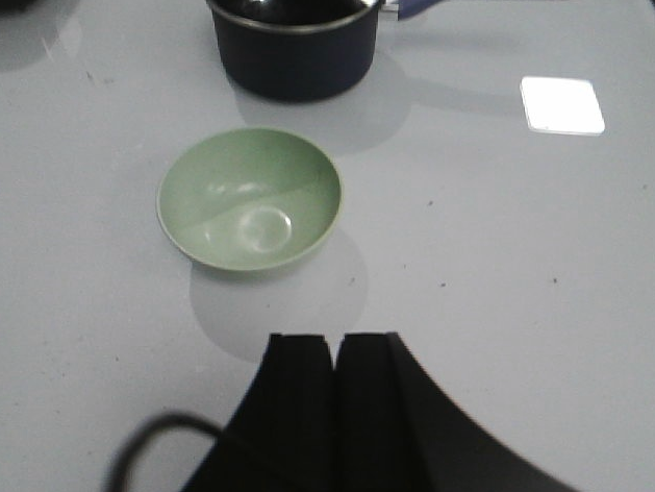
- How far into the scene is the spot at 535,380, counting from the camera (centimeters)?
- Depth: 36.4 cm.
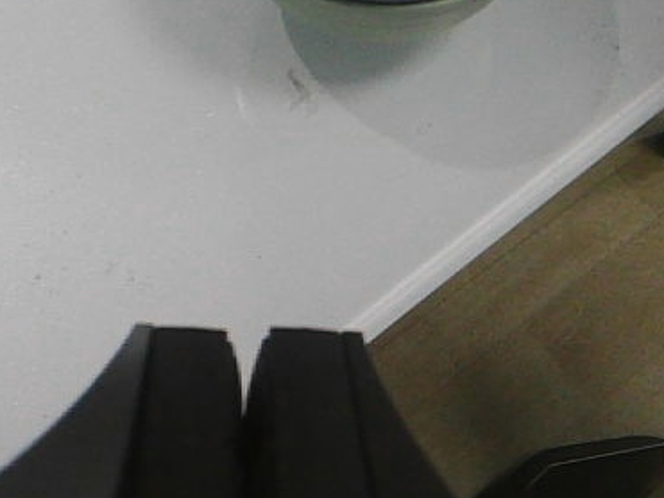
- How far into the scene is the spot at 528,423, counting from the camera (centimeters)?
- Depth: 110.2 cm.
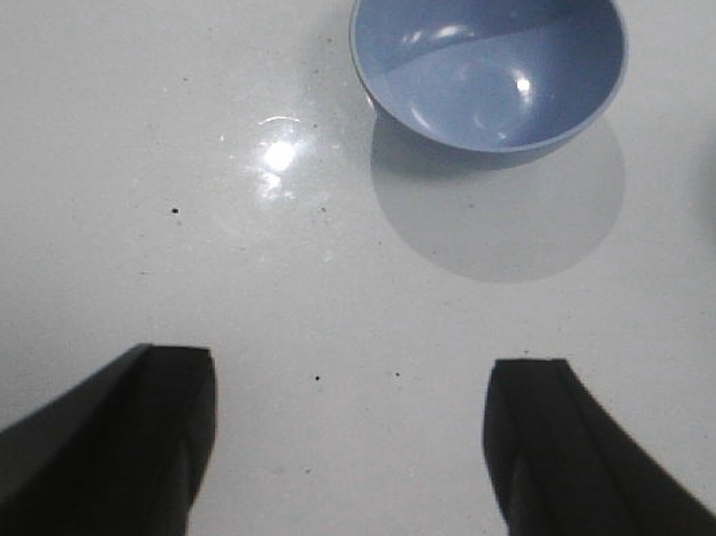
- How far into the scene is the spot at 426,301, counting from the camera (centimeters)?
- Depth: 33.4 cm.
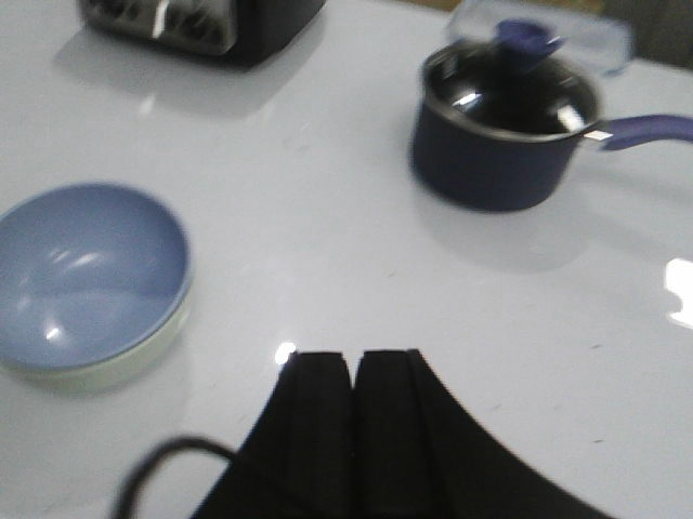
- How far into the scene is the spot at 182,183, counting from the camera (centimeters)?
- Depth: 52.2 cm.
